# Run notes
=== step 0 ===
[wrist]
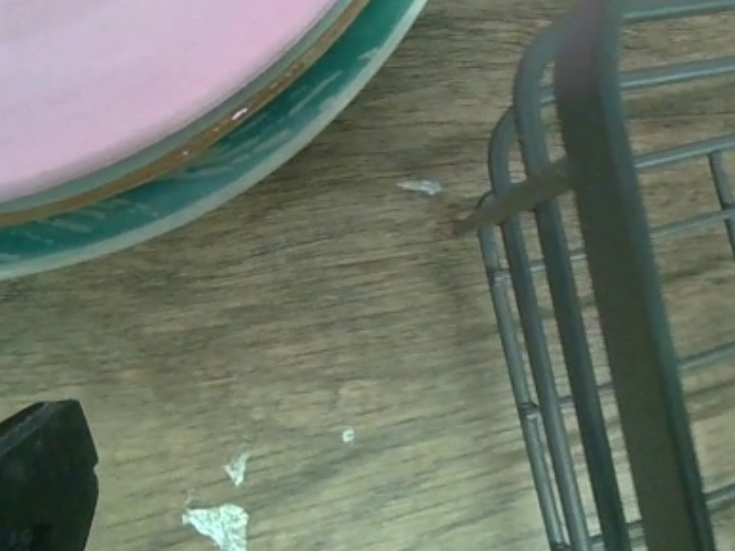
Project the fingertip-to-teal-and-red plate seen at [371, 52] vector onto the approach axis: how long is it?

7.3 cm.

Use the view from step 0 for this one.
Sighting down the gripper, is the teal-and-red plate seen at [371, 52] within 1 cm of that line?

No.

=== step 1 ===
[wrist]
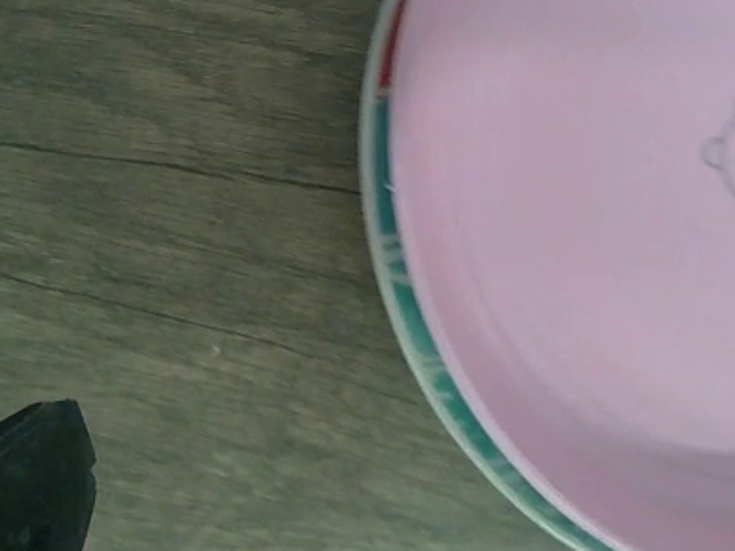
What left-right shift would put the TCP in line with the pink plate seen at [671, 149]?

Right by 5.7 cm.

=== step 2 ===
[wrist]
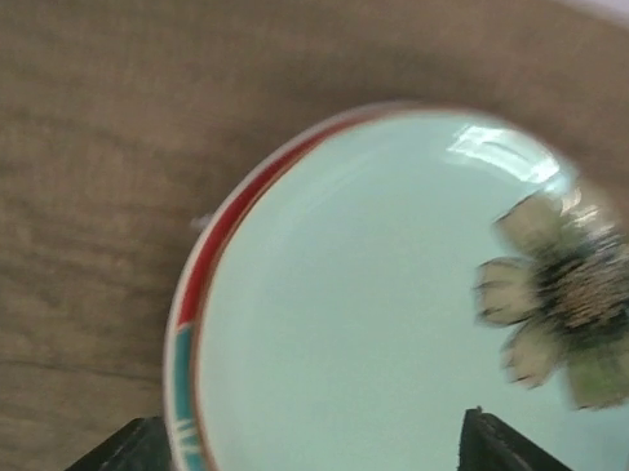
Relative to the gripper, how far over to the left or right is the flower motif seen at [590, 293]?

Right by 12.4 cm.

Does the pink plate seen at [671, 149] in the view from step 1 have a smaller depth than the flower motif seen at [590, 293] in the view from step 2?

Yes.

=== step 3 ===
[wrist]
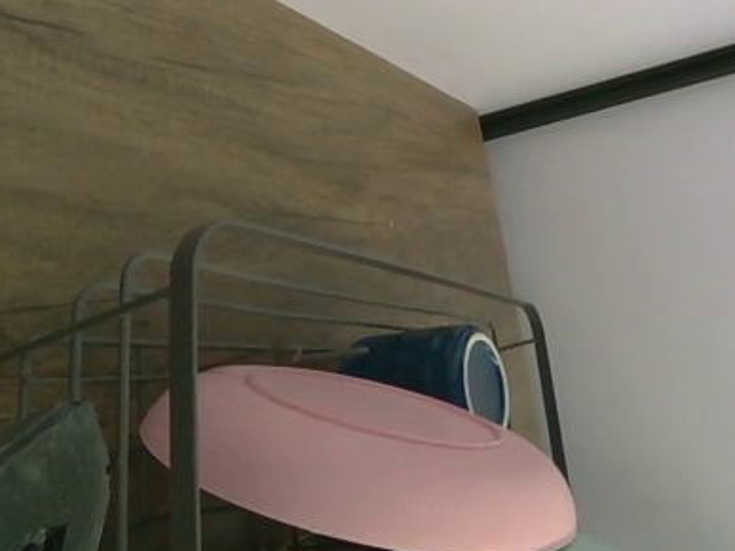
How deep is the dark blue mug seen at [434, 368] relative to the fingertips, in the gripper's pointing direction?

30.3 cm.

